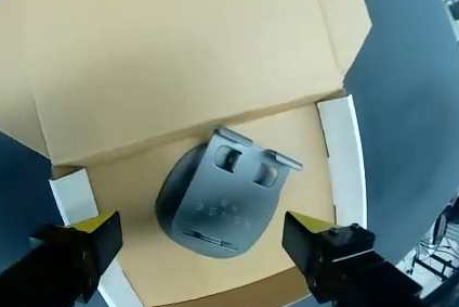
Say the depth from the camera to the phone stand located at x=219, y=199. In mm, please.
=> Its depth is about 145 mm.
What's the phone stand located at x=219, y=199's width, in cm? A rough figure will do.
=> I'd say 8 cm.
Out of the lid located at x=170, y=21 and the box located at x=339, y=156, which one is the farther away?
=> The box is the farther one.
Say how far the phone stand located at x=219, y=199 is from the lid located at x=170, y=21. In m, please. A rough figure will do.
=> About 0.11 m apart.
